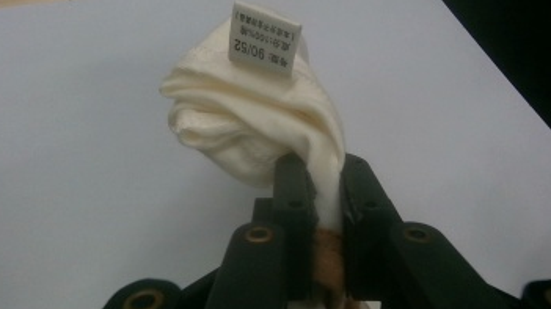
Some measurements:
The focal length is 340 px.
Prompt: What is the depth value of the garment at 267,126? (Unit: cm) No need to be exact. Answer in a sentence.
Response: Along the camera's viewing axis, the garment at 267,126 is 9 centimetres out.

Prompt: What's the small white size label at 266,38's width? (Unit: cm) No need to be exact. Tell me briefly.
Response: The small white size label at 266,38 measures 2 centimetres across.

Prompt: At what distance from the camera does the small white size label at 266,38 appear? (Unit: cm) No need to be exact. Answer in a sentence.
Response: The camera is separated from the small white size label at 266,38 by 10 centimetres.

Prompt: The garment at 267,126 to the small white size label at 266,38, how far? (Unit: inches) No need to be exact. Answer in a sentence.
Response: The real-world distance between the garment at 267,126 and the small white size label at 266,38 is approximately 1 inch.

